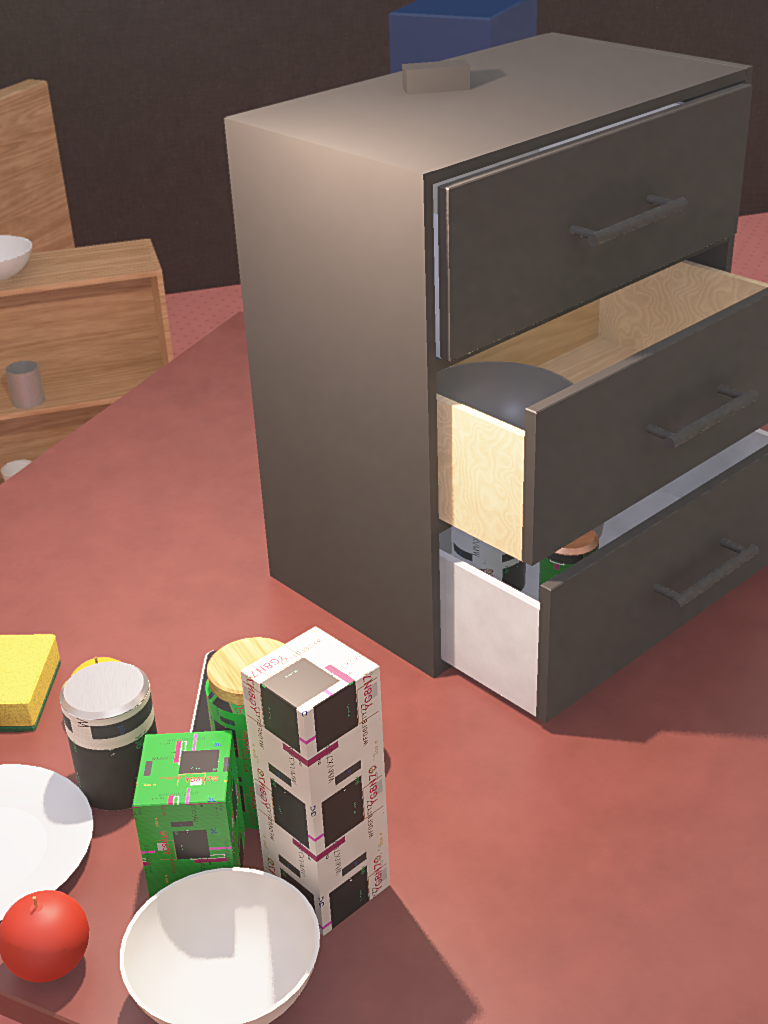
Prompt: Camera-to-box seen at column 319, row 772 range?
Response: That's 3.0 ft.

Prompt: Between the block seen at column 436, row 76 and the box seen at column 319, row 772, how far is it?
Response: About 2.2 ft, straight-line.

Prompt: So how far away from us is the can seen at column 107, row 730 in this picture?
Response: 3.5 ft.

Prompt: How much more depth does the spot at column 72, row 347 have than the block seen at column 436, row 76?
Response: About 5.0 ft further away.

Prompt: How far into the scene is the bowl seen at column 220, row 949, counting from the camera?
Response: 3.2 ft from the camera.

